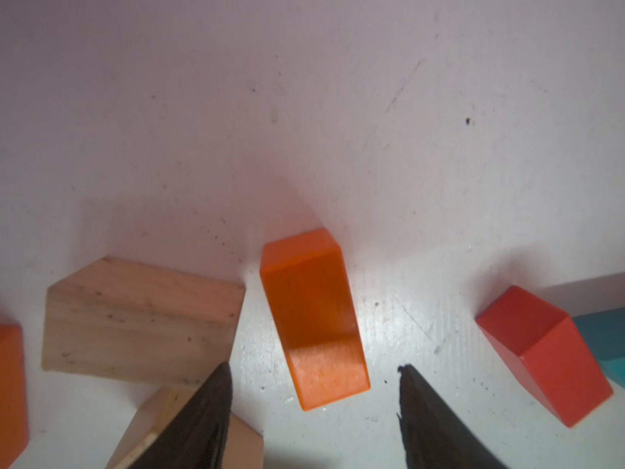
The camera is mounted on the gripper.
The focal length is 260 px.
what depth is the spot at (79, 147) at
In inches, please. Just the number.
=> 3.9
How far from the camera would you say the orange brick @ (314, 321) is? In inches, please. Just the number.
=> 3.9
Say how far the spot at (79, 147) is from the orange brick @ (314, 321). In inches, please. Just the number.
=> 4.2
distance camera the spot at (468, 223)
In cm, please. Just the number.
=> 12.6
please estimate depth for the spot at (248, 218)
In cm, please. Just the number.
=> 11.3
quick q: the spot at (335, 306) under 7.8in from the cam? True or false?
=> True
